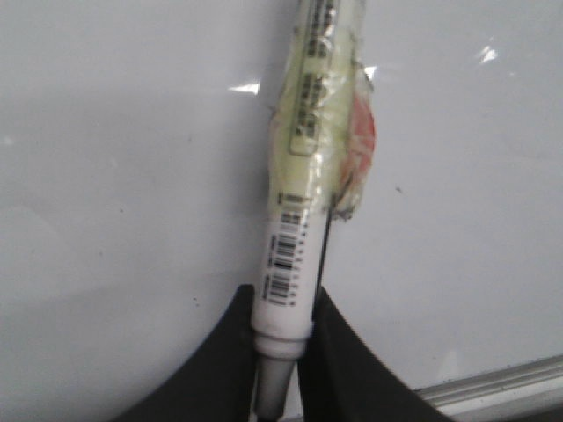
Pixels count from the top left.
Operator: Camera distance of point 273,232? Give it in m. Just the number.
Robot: 0.089
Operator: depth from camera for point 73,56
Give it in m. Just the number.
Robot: 0.130
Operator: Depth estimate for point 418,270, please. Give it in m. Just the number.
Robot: 0.159
